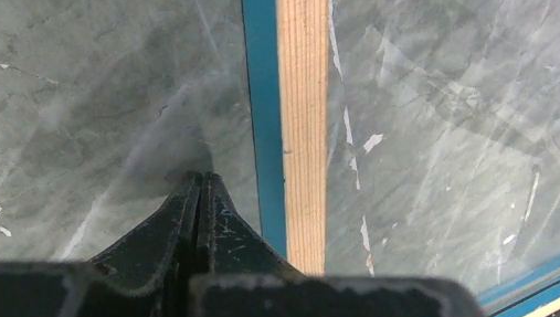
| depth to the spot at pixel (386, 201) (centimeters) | 20.6 |
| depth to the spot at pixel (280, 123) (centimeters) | 15.3 |
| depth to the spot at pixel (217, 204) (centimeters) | 11.0 |
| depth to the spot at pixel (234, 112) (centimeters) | 14.3 |
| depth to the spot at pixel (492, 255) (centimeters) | 28.2 |
